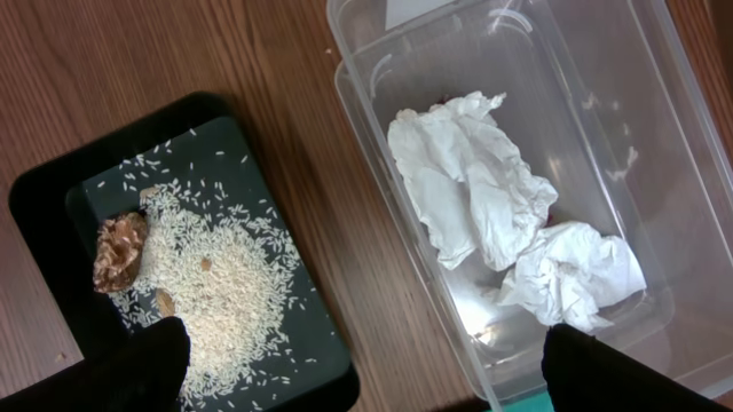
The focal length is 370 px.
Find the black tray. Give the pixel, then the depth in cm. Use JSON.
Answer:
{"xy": [47, 195], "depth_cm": 30.1}

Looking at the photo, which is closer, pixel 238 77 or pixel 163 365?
pixel 163 365

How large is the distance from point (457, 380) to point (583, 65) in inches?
11.54

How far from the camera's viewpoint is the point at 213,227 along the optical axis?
0.319m

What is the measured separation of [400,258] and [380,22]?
0.633 ft

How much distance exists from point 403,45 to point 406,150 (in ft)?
0.356

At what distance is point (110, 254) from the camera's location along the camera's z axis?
30.0cm

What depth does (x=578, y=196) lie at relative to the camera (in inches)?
12.85

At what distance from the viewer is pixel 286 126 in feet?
1.051

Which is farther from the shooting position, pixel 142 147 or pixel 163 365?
pixel 142 147

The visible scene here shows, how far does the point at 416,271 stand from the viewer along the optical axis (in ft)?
1.070

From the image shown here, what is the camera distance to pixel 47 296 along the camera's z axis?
1.060ft

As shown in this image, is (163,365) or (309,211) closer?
(163,365)

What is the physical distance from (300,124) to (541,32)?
0.730ft

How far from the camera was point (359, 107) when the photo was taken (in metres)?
0.317

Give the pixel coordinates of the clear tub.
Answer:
[378,148]

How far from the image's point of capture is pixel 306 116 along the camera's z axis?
0.320 m

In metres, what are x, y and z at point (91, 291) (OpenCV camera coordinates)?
(-0.234, 0.071, 0.310)

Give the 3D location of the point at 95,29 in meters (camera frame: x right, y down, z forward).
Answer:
(-0.235, -0.154, 0.316)
